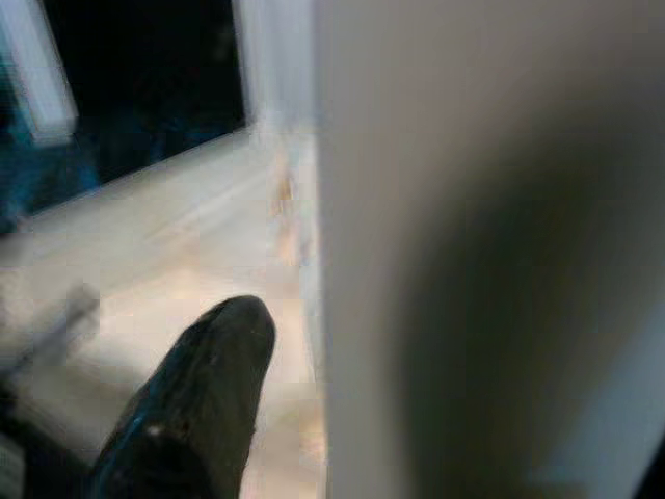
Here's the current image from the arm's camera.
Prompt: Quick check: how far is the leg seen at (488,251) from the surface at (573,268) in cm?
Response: 1.4 cm

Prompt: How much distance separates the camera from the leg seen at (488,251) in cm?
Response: 5.9 cm

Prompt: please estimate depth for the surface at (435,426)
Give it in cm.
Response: 7.2 cm

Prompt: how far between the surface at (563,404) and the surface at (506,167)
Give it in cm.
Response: 3.9 cm

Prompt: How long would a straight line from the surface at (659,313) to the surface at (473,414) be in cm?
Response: 3.4 cm

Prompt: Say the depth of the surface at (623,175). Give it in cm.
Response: 5.9 cm

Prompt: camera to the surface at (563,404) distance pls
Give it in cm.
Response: 6.5 cm

